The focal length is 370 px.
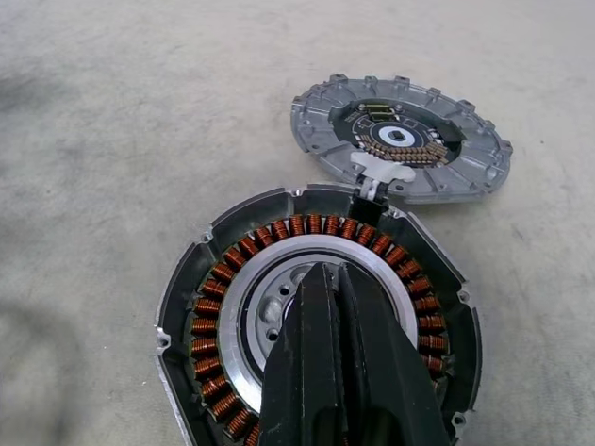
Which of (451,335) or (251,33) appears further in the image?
(251,33)

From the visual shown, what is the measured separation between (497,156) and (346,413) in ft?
0.379

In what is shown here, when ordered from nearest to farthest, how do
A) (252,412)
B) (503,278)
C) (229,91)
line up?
(252,412)
(503,278)
(229,91)

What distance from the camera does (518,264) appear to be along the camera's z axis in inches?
5.16

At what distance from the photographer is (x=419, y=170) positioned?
4.94 inches

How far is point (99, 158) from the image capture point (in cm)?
14.7

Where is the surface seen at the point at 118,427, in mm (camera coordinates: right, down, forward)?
(-49, 56, 100)

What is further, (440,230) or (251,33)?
(251,33)

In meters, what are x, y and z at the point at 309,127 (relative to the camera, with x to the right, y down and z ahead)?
(0.004, -0.034, 0.133)

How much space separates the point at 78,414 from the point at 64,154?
10.0cm

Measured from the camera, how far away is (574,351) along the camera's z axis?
0.116 m

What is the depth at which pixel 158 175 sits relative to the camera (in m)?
0.144

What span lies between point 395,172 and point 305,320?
0.067m

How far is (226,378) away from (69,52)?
0.181 metres

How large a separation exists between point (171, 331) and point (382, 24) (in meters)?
0.194

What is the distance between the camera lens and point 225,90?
172mm

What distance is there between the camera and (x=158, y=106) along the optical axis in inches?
6.47

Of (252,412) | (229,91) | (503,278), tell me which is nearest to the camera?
(252,412)

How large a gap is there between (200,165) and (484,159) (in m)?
0.108

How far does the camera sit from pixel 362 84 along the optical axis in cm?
16.3

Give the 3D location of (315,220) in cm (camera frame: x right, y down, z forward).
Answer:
(0.6, -0.1, 11.5)

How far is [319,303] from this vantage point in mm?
77

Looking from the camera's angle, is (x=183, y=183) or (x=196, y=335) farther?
(x=183, y=183)
